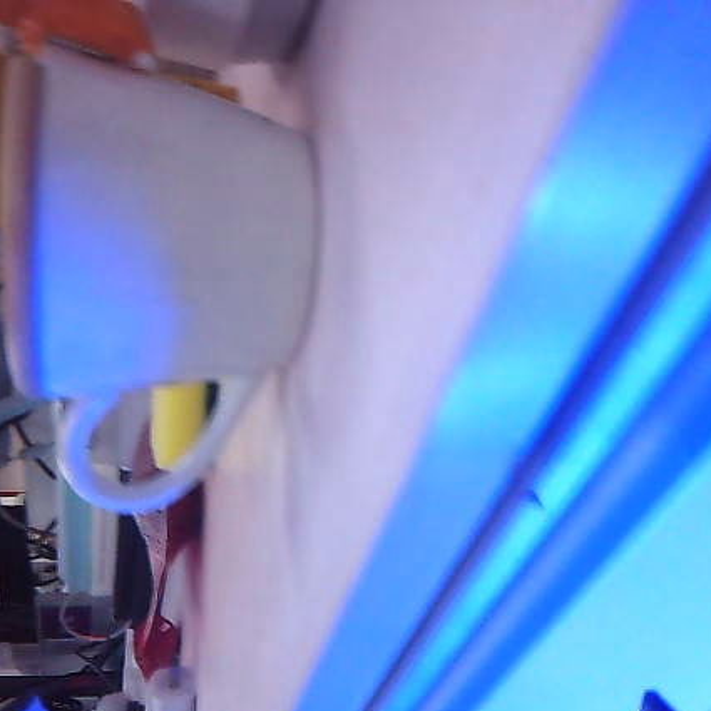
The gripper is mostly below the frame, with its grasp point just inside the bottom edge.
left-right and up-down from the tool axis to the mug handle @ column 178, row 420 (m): left by 0.13 and down by 0.16
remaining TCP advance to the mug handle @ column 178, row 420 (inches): 12
